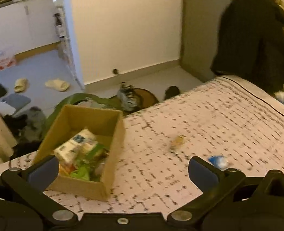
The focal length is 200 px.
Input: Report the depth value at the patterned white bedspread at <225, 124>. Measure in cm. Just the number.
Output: 54.9
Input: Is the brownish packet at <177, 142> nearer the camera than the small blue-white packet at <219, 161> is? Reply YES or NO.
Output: NO
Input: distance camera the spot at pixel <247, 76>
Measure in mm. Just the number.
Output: 705
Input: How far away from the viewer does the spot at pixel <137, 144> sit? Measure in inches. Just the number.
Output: 20.4
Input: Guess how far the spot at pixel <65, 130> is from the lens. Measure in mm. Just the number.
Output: 493
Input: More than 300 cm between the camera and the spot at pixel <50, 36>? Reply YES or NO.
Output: NO
